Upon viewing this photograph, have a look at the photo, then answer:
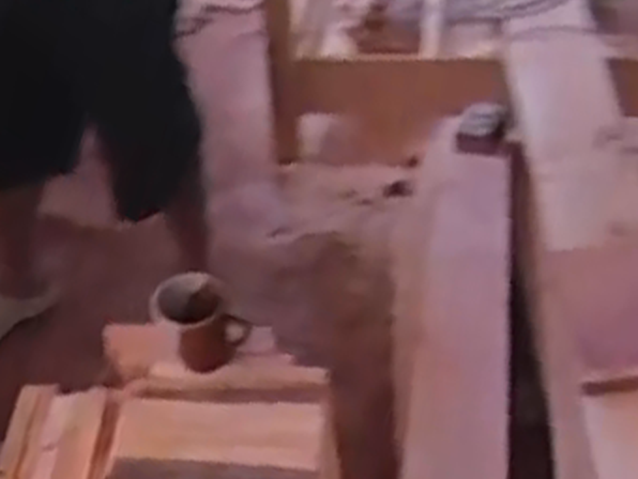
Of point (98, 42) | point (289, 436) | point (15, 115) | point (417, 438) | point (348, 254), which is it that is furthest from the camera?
point (348, 254)

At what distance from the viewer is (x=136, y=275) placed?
7.325ft

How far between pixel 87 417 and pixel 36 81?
0.992 m

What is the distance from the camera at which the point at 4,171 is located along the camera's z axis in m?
2.118

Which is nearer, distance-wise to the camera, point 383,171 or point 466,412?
point 466,412

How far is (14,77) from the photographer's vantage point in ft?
6.407

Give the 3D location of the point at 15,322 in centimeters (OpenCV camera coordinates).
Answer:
(-62.1, 17.1, 223.6)

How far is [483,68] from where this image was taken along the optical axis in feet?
7.575

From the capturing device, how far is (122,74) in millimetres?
1853

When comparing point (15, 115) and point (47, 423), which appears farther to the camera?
point (15, 115)

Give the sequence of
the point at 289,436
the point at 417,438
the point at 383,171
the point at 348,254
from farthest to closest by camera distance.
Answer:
1. the point at 383,171
2. the point at 348,254
3. the point at 417,438
4. the point at 289,436

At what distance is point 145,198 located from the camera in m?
2.064

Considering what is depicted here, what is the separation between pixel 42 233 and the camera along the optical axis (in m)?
2.215

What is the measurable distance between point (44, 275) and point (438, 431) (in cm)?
103.3

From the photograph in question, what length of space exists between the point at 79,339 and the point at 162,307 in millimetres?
1219

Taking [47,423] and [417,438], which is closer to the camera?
[47,423]

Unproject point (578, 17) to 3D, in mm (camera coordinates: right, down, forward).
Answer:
(522, -448, 2309)

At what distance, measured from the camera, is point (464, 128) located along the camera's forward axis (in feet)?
7.558

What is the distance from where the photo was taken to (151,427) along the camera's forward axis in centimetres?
106.9

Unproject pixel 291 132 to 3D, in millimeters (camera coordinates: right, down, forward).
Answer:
(-66, -260, 2701)

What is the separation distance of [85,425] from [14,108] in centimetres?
105.3

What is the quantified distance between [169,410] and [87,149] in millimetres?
1067

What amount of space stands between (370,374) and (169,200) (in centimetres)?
49.3
